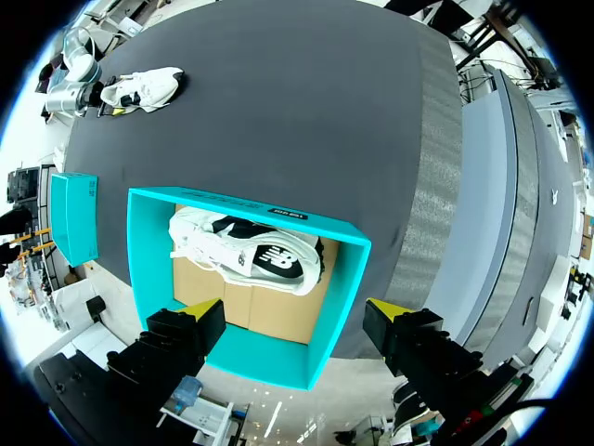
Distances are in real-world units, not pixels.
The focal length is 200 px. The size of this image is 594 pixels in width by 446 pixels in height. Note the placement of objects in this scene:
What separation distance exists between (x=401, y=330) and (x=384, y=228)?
0.999 ft

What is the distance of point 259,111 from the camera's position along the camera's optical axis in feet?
1.076

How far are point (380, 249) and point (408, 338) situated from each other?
31.3 cm

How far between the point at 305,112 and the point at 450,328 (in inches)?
26.59

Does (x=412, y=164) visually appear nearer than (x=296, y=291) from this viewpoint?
No

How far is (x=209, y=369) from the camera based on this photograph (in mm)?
1473

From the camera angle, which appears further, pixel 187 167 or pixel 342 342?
pixel 342 342

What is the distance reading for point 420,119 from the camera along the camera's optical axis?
300 mm

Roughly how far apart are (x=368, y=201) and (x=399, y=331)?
0.979 ft

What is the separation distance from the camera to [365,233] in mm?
351

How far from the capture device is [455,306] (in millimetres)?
368

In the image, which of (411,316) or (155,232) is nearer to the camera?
(411,316)

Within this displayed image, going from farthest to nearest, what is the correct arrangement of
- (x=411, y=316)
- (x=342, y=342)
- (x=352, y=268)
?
1. (x=342, y=342)
2. (x=352, y=268)
3. (x=411, y=316)

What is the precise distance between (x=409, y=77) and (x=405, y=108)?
96 millimetres

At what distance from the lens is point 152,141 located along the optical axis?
35.4 cm

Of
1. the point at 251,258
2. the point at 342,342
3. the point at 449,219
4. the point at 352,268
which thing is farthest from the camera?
the point at 342,342

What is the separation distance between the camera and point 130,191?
233mm

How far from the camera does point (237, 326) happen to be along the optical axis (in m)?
0.406

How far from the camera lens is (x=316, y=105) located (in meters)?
0.318

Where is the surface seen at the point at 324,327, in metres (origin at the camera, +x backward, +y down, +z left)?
(-0.304, 0.171, -0.049)

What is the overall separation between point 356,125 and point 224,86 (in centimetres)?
29.1

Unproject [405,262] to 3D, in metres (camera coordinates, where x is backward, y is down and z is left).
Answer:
(-0.356, 0.072, -0.226)

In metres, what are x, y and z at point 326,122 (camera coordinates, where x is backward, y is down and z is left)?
(-0.322, -0.194, -0.056)
